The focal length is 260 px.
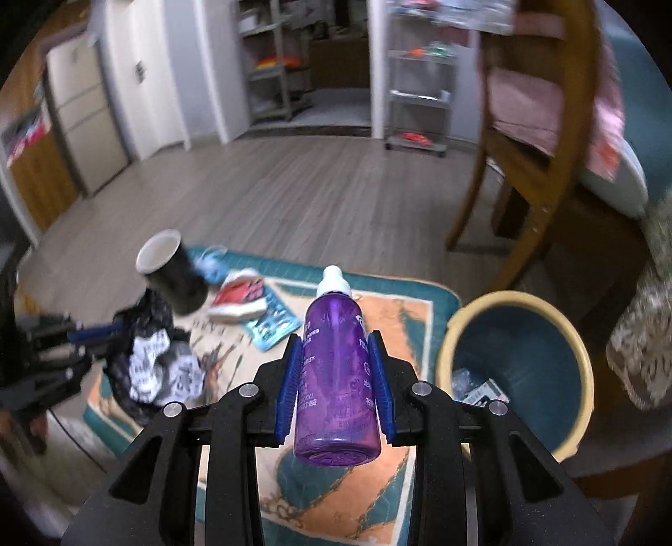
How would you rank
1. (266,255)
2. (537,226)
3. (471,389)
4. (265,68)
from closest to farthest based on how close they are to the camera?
(537,226) < (471,389) < (266,255) < (265,68)

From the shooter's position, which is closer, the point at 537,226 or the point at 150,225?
the point at 537,226

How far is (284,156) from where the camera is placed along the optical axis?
131.9cm

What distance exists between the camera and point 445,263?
72.2 cm

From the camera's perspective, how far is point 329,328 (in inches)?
4.62

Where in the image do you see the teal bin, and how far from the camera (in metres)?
(517, 361), 0.377 metres

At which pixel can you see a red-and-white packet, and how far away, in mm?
[240, 294], 362 mm

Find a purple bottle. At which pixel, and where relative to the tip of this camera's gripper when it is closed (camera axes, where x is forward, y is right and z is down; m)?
[336, 378], offset (-0.035, -0.001, 0.002)

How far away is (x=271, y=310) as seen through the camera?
1.177 feet

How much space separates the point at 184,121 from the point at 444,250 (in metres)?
2.106

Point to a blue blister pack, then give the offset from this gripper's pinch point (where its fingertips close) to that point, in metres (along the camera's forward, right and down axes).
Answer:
(271, 326), offset (0.214, -0.091, 0.031)

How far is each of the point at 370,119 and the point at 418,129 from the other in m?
0.613

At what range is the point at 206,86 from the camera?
1303 mm

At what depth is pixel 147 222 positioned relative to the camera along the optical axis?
100.9 cm

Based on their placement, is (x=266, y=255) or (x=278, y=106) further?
(x=278, y=106)

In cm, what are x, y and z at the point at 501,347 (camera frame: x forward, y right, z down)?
(38.7, 29.7, 12.8)

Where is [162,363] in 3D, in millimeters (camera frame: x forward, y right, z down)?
(177, -150, 75)

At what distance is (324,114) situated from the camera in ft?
6.294

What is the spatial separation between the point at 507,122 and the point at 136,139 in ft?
9.468

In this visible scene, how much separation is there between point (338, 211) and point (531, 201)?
68.9 centimetres

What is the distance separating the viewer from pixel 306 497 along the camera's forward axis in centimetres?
20.0
